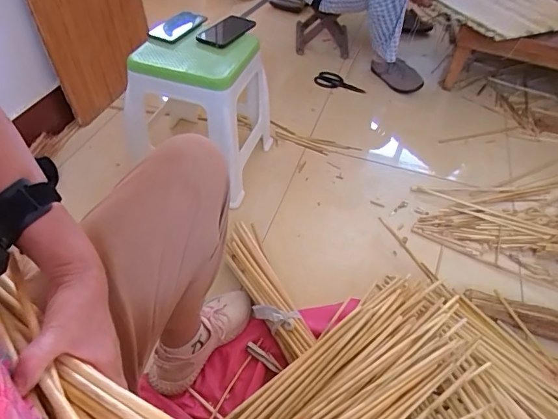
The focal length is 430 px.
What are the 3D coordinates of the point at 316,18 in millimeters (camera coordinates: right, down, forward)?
(159, -812, 1832)

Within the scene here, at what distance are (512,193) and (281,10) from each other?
1.486 metres

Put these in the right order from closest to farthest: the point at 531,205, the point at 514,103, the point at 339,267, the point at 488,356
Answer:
the point at 488,356
the point at 339,267
the point at 531,205
the point at 514,103

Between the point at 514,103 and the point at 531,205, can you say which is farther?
the point at 514,103

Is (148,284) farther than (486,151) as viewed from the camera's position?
No

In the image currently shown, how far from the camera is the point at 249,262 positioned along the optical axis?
893 mm

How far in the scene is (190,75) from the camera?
0.919 m

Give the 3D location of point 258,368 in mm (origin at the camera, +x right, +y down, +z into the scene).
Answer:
(-38, 298, 806)

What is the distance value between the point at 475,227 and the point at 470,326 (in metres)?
0.357

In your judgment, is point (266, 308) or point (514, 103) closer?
point (266, 308)

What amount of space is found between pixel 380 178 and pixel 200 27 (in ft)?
2.076

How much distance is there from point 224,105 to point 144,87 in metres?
0.194

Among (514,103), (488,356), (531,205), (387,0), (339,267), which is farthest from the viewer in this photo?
(514,103)

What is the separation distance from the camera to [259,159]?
4.295 feet

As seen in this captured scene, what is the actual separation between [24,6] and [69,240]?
0.945 metres

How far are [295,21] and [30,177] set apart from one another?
1873mm

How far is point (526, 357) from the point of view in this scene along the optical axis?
831 mm

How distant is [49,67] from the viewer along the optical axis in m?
1.159

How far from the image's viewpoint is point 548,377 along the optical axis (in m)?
0.804

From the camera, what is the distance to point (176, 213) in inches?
19.19

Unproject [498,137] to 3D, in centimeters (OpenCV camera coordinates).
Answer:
(71.2, -23.3, 139.9)

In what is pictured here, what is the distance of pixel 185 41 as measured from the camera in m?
1.027

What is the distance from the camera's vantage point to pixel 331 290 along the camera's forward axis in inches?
38.75
